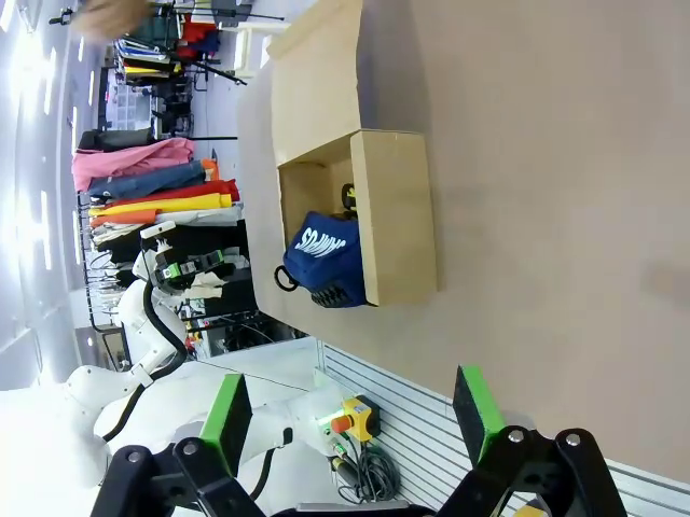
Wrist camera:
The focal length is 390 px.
**How much further away from here is point column 214, row 191 than point column 613, row 173? Reply in plain English.**
Point column 214, row 191 is farther from the camera than point column 613, row 173 by 175.4 cm.

**If I'm looking through this camera, how far away is point column 504, row 281? Reply in plain English.**
Point column 504, row 281 lies at roughly 35.0 cm from the camera.

**Does point column 606, row 46 appear deeper in the image than point column 25, row 119?**
no

**Distance from camera: which is greater, point column 64, row 86 or point column 333, row 133? Reply in plain English.**
Of the pair point column 64, row 86 and point column 333, row 133, the one farther out is point column 64, row 86.

**Taking depth into account, what's the distance between point column 504, row 281 and point column 214, row 191? Reply in plain English.**
Measured in 3D, the distance from point column 504, row 281 to point column 214, row 191 is 190.1 cm.

